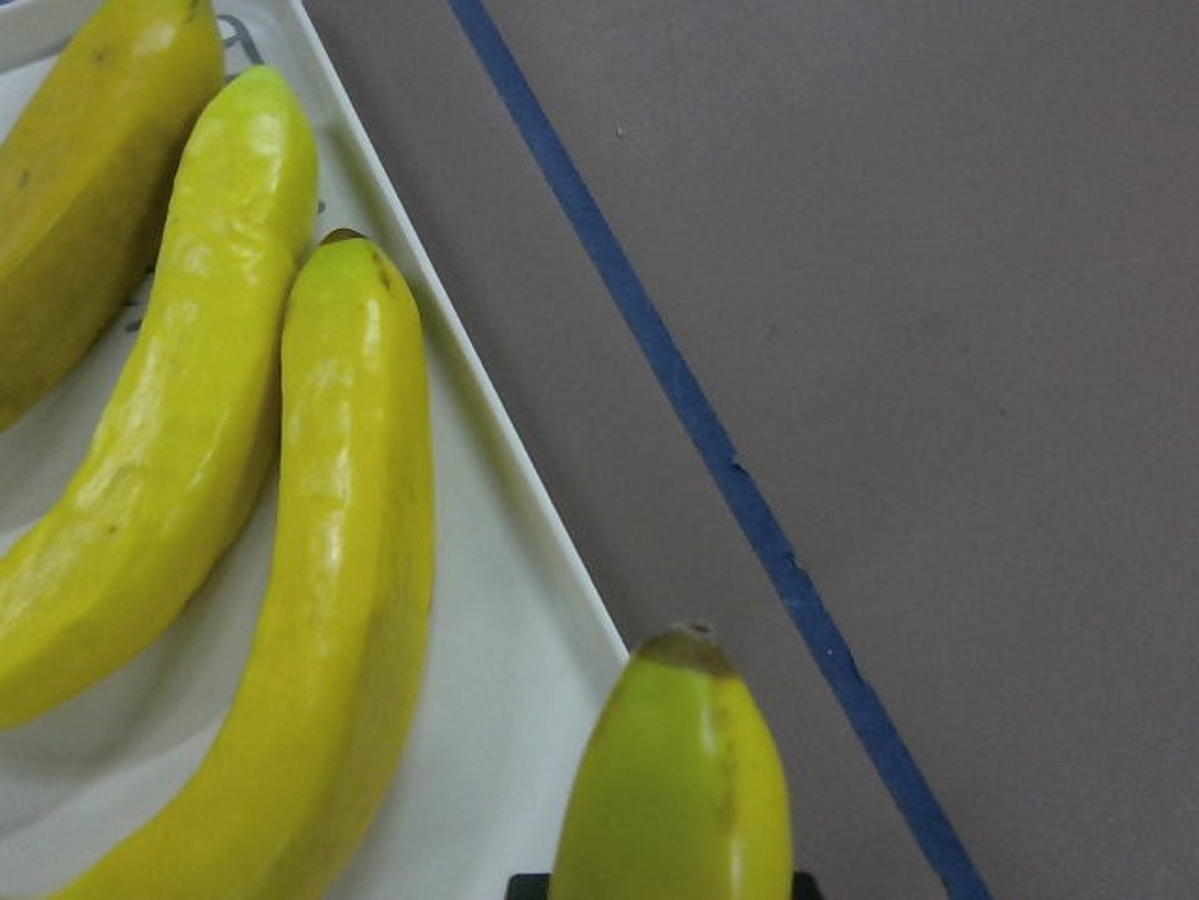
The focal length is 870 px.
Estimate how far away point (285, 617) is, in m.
0.183
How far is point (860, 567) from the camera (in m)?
0.239
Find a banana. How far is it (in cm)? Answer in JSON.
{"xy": [160, 495], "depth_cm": 20.0}
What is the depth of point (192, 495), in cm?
20.3
